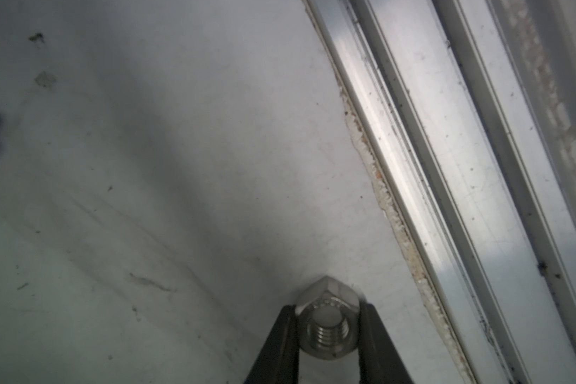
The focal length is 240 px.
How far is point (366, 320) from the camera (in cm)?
8.1
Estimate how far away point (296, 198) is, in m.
0.090
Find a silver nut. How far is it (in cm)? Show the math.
Location: (326, 307)
Endpoints: (297, 316), (358, 319)
Size in the image = √((358 - 297)² + (319 - 316)²) = 61 px
Actual size ≈ 2.2 cm
Depth = focal length × actual size / size in the image = 240 × 2.2 / 61 = 8.7 cm
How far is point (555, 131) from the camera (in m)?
0.087
